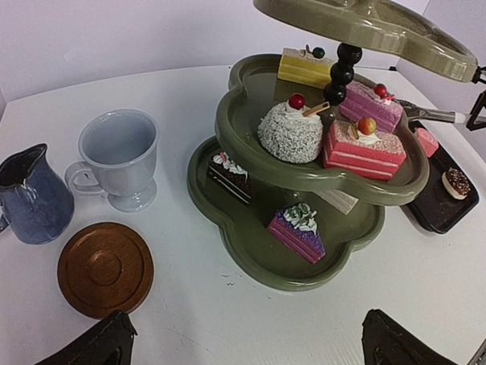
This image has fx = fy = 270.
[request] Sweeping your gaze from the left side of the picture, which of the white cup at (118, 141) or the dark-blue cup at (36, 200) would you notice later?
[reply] The white cup.
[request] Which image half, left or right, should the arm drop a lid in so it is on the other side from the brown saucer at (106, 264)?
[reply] Right.
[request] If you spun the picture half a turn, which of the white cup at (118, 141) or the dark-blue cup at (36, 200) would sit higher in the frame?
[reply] The dark-blue cup.
